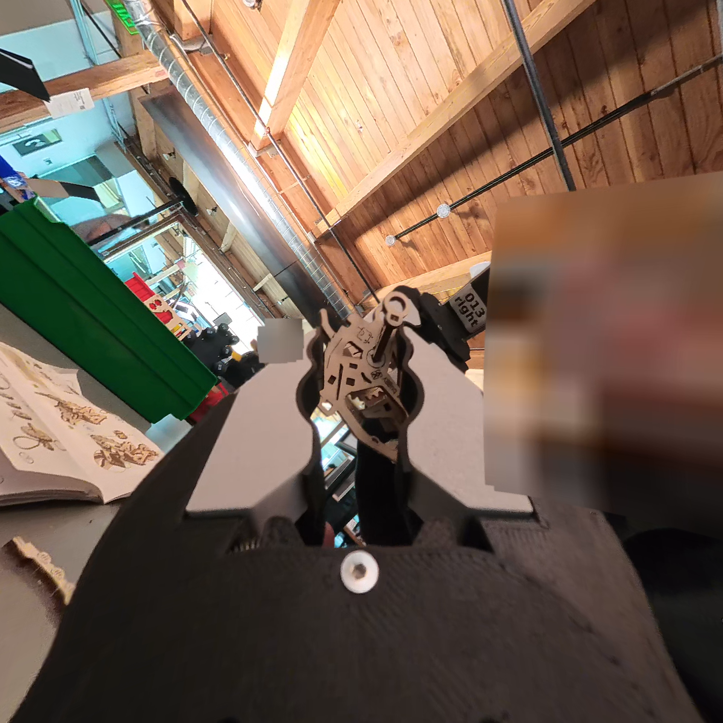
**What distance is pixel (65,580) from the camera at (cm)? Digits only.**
12.2

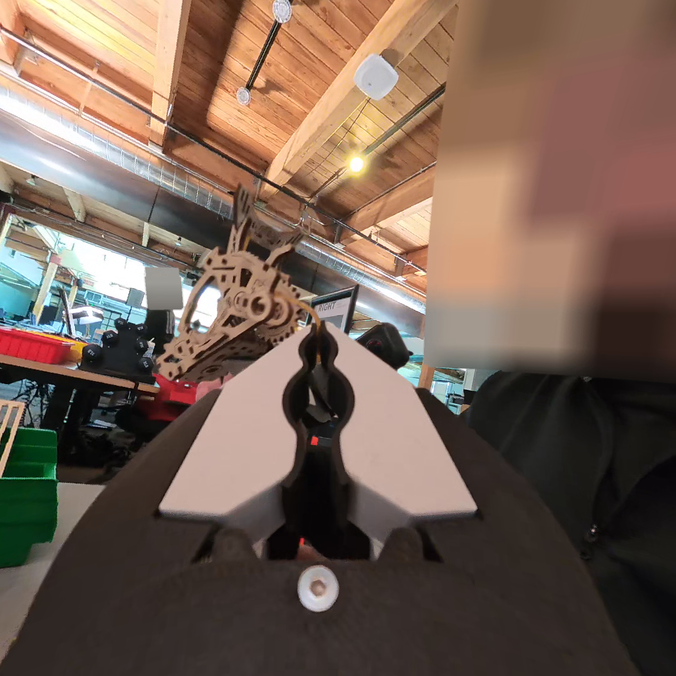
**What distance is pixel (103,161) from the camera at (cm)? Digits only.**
360.9

